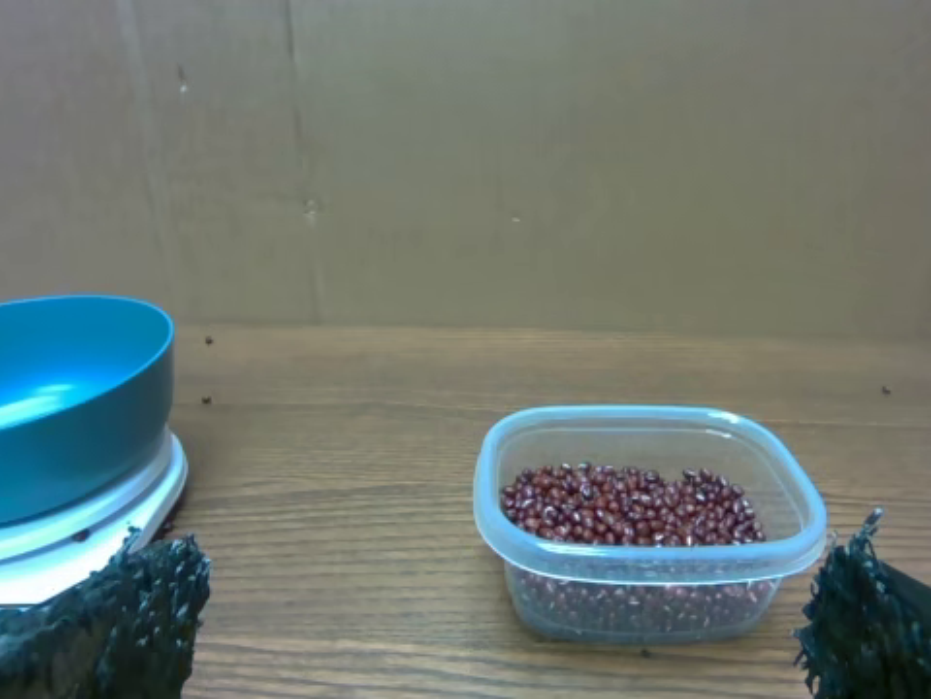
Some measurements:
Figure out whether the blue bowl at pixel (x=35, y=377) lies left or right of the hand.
left
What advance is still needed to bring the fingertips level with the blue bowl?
approximately 278 millimeters
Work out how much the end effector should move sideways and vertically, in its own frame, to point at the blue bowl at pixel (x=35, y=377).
left 306 millimeters, down 111 millimeters
